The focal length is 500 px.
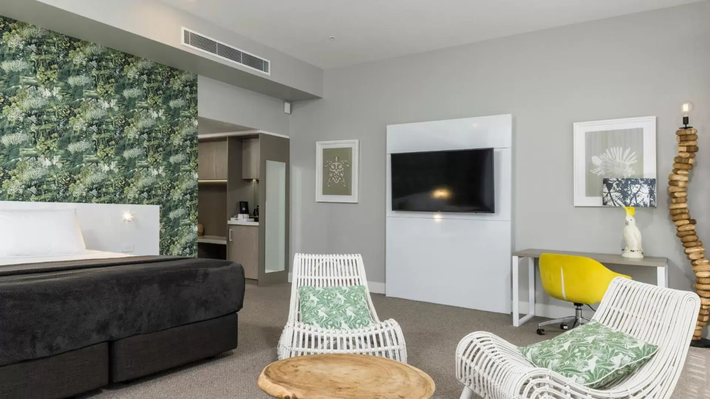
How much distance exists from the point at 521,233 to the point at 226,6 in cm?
363

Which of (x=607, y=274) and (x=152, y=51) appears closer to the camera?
(x=607, y=274)

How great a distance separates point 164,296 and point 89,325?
1.58ft

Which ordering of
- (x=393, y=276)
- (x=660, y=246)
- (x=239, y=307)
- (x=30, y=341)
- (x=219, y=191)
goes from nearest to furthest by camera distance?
1. (x=30, y=341)
2. (x=239, y=307)
3. (x=660, y=246)
4. (x=393, y=276)
5. (x=219, y=191)

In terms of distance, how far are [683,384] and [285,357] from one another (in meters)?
2.50

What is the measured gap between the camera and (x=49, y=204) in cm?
421

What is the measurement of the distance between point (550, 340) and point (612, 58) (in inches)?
135

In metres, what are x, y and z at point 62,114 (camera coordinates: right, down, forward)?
(-2.53, -0.73, 4.34)

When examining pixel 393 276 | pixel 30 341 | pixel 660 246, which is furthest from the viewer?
pixel 393 276

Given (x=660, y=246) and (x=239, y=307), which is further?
(x=660, y=246)

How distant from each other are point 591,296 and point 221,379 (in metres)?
2.86

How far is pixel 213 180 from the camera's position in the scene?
7398 mm

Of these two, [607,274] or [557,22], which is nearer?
[607,274]

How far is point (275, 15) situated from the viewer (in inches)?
188

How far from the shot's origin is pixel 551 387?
6.34ft

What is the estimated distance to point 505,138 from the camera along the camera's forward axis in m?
5.17

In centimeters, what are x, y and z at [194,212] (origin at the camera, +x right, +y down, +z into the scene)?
(-179, 14, 559)

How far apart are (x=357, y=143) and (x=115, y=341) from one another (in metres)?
4.07

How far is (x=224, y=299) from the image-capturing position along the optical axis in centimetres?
347

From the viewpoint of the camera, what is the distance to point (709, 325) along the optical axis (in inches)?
167

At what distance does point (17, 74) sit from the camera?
13.3 ft

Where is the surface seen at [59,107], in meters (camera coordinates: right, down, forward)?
(-2.54, -0.79, 4.31)

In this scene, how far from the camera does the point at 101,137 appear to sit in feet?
15.2
